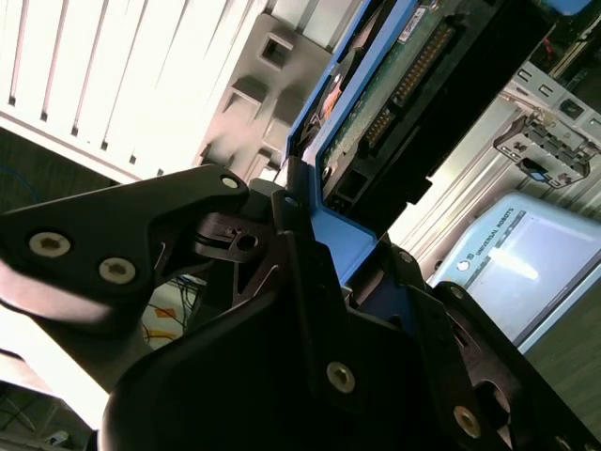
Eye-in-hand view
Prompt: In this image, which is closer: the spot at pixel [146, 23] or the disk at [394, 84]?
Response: The disk at [394, 84].

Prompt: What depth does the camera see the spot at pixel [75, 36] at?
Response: Around 42.5 cm.

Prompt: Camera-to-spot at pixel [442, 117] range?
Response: Around 11.0 cm.

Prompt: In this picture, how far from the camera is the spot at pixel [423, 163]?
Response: Around 11.8 cm.

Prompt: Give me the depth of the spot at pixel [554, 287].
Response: Around 56.0 cm.

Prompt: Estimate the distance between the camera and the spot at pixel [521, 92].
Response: Around 30.3 cm.

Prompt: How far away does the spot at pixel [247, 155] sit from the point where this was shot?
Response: Around 48.3 cm.

